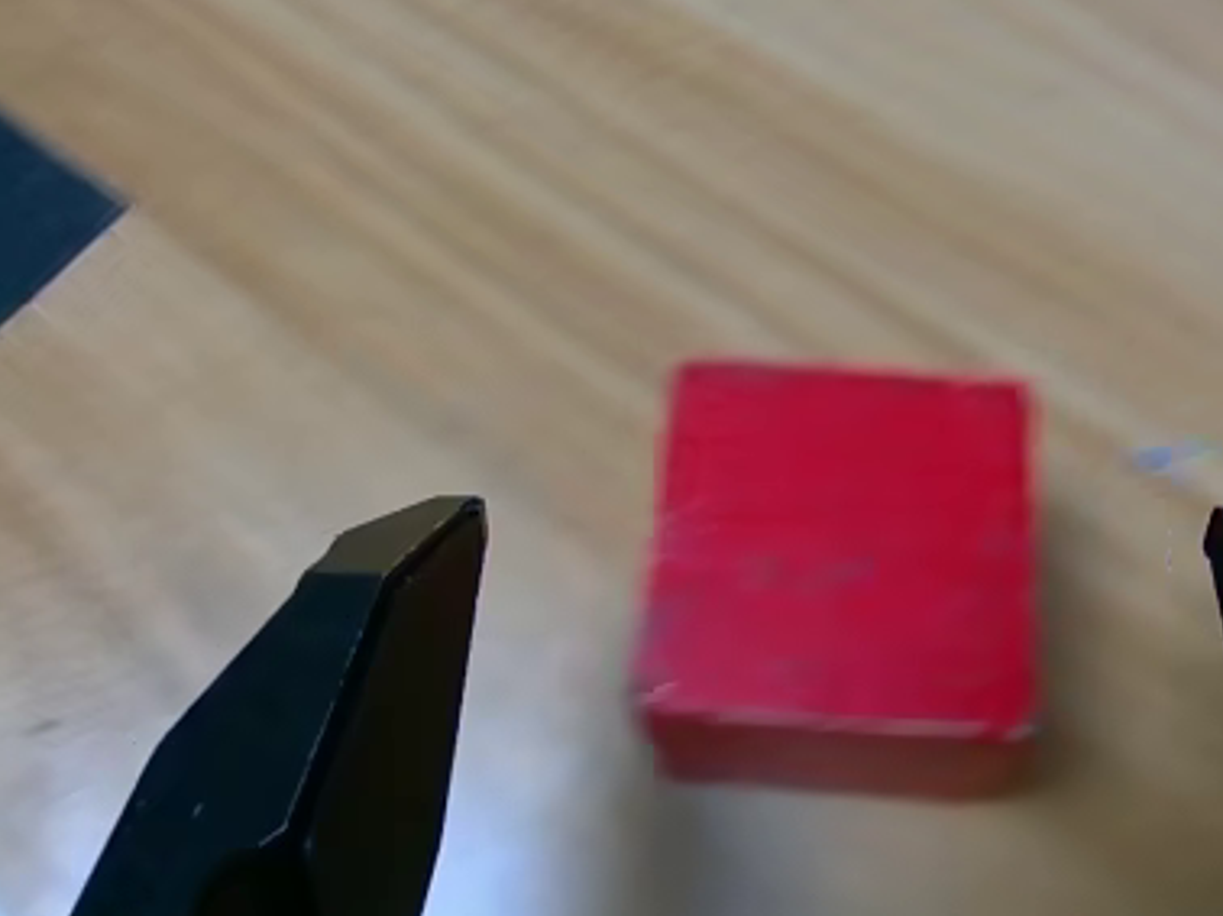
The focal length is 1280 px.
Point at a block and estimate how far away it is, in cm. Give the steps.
Position in the image: (849, 568)
Endpoints: (654, 538), (1032, 564)
Size in pixels = sqrt((1032 - 654)^2 + (564 - 538)^2) = 379 px
Actual size: about 3.8 cm
Distance from the camera = focal length * actual size / size in pixels = 1280 * 3.8 / 379 = 12.8 cm
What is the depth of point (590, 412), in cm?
17.2
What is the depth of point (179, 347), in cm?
18.1
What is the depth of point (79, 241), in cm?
18.9
